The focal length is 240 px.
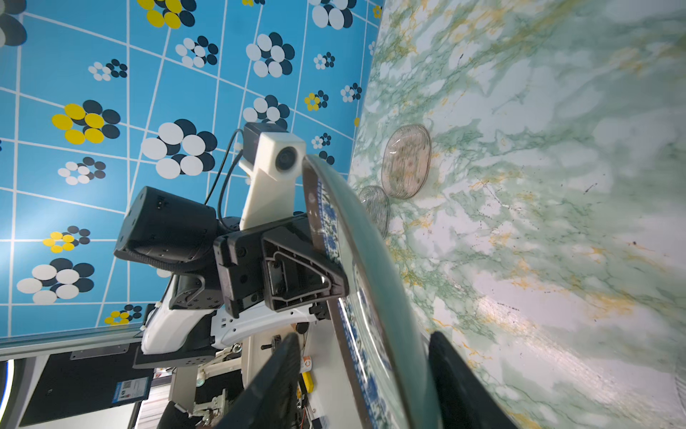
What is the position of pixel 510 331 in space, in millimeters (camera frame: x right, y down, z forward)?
(193, 151, 314)

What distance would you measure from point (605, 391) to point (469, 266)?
17.6 centimetres

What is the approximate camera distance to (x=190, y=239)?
8.85 inches

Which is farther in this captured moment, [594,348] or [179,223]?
[594,348]

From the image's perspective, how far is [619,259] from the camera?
236 millimetres

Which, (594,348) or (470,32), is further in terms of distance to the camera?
(470,32)

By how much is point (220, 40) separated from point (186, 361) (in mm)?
639

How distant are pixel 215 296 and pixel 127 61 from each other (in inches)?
21.42

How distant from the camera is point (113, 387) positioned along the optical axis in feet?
2.05

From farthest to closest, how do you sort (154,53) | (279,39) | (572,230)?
(279,39) → (154,53) → (572,230)

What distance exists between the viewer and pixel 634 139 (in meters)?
0.24

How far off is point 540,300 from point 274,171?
0.33 meters

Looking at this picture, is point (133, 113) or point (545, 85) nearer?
point (545, 85)

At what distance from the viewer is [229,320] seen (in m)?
0.46

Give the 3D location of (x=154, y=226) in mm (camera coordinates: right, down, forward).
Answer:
(-178, 15, 203)

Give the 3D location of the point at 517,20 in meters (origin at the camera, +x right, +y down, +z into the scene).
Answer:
(0.220, -0.252, 0.342)

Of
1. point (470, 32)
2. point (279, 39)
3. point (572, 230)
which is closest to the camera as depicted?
point (572, 230)

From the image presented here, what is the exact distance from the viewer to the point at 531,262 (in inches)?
11.84

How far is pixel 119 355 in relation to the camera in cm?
62.1

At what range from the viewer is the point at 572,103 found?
0.28m

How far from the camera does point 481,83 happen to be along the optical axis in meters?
0.38

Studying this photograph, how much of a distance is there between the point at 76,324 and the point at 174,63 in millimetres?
624

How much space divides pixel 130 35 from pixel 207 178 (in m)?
0.30
